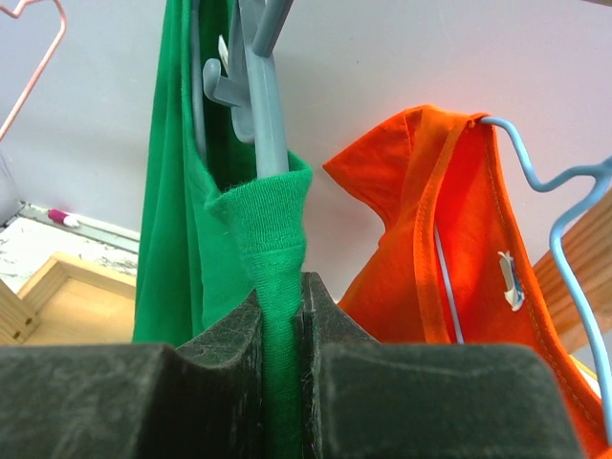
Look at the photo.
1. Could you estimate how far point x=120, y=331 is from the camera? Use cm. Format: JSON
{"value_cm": 57.1}
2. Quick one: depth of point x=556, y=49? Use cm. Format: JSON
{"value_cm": 30.6}
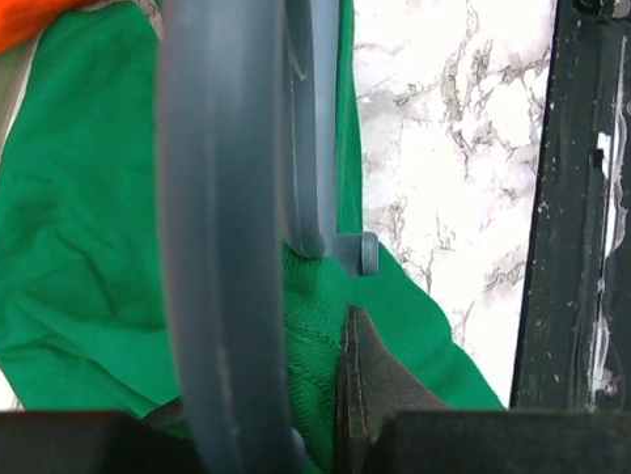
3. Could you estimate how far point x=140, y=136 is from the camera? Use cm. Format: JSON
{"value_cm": 37.3}
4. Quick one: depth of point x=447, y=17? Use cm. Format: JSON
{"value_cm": 43.0}
